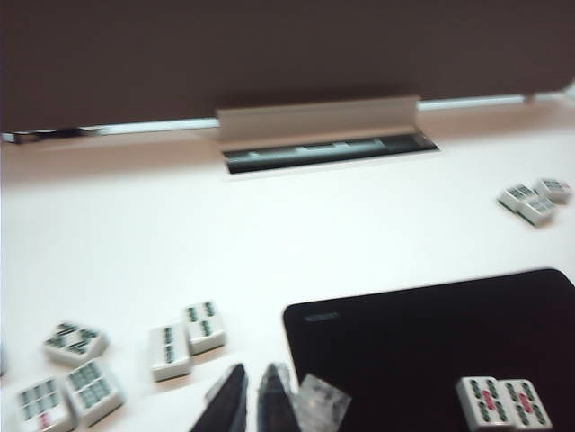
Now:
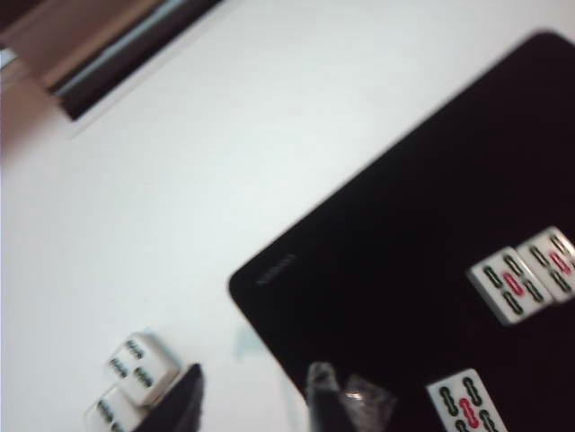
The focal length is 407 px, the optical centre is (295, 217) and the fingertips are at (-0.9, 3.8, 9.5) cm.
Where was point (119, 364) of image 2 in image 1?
[194, 312]
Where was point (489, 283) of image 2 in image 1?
[471, 391]
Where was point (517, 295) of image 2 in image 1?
[488, 408]
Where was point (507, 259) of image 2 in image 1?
[488, 382]
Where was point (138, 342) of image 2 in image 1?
[214, 306]
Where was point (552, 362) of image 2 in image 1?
out of view
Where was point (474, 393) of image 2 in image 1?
out of view
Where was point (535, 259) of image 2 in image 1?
[508, 392]
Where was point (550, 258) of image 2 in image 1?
[519, 397]
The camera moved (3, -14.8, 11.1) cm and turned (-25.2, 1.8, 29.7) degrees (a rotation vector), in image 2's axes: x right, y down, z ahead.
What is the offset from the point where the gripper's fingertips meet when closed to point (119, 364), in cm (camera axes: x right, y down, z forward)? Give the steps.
Match in image 1: (194, 312)
Lens distortion: small
Without the rotation = (194, 312) rotated by (25.2, -1.8, -29.7) degrees = (198, 179)
Shift in y = 179 − 364 = -185 px
Pixels from centre = 179 − 217 = -38 px
Depth = (focal length × move down − pixels from centre × move ahead) / shift = (407 × (-14.8) − (-38) × 11.1) / (-185) = (-6023.6 − (-421.8)) / (-185) = -5601.8 / (-185) = 30.3 cm
Right of the camera ≈ -12.9 cm
Down from the camera ≈ 10.8 cm
Offset = (right, down, depth) − fingertips = (-12.9, 10.8, 30.3) − (-0.9, 3.8, 9.5) = (-12.0, 7.0, 20.8) cm
Between the fingers? no
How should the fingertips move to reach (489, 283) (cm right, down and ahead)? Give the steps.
Match in image 1: (471, 391)
Lens distortion: small
Without the rotation = (471, 391) rotated by (25.2, -1.8, -29.7) degrees = (466, 110)
Shift in y = 110 − 283 = -173 px
Pixels from centre = 110 − 217 = -107 px
Depth = (focal length × move down − pixels from centre × move ahead) / shift = (407 × (-14.8) − (-107) × 11.1) / (-173) = (-6023.6 − (-1187.7)) / (-173) = -4835.9 / (-173) = 28.0 cm
Right of the camera = (x − centre x) × depth / focal length = (489 − 295) × 28.0 / 407 = 13.3 cm
Down from the camera = (y − centre y) × depth / focal length = (283 − 217) × 28.0 / 407 = 4.5 cm
Offset = (right, down, depth) − fingertips = (13.3, 4.5, 28.0) − (-0.9, 3.8, 9.5) = (14.2, 0.7, 18.5) cm
Between the fingers? no
